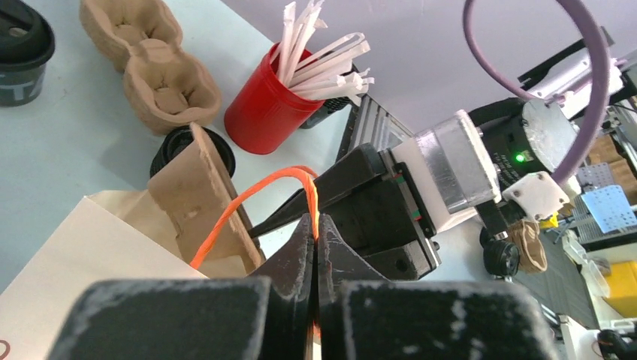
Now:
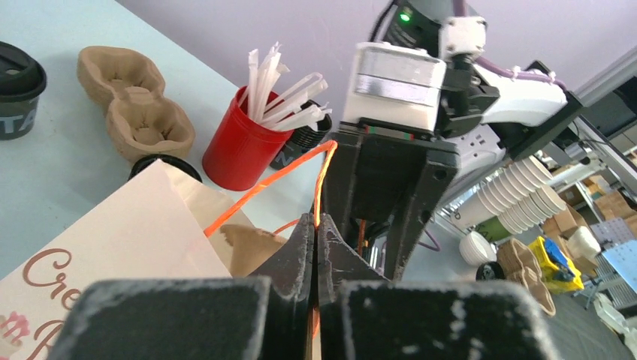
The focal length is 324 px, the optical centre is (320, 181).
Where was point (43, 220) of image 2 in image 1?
[74, 199]
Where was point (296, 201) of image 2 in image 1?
[319, 164]
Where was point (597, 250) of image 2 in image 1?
[577, 193]
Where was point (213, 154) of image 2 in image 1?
[238, 115]
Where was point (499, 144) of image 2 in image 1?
hidden
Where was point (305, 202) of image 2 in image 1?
[326, 163]
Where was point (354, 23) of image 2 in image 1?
out of view
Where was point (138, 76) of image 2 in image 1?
[149, 21]
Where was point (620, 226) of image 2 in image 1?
[604, 170]
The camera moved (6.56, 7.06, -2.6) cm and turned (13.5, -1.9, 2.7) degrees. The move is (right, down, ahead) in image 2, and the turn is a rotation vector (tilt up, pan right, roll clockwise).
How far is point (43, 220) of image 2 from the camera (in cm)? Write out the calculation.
Match in image 1: (74, 199)
Lens distortion: small
Without the rotation = (74, 199) rotated by (-13.5, 1.9, -2.7) degrees = (83, 288)
Disparity in y = 288 − 220 = 68 px
Pixels from centre = 288 − 181 = 107 px
Depth = (focal length × move down − pixels from centre × move ahead) ÷ disparity = (324 × 7.06 − 107 × (-2.6)) ÷ 68 = (2287.44 − (-278.2)) ÷ 68 = 2565.64 ÷ 68 = 37.7 cm
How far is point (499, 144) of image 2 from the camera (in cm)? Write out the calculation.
Match in image 1: hidden, so can't triangulate
Depth by eye ≈ 51.6 cm
